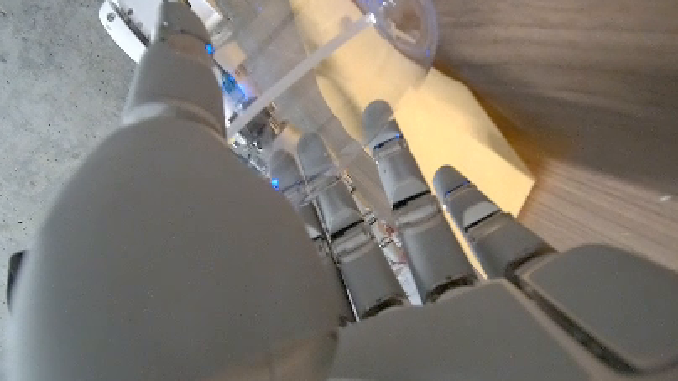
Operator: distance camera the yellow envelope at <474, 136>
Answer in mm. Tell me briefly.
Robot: Maybe 220 millimeters.
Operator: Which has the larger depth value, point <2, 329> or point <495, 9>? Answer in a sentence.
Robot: Point <2, 329> is more distant.
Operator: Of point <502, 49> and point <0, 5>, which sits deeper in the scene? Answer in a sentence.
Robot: Point <0, 5>, it's more distant.
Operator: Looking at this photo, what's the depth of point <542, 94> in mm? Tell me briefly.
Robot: Around 154 millimeters.
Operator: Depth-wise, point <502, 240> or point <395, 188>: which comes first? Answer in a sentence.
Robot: That would be point <502, 240>.
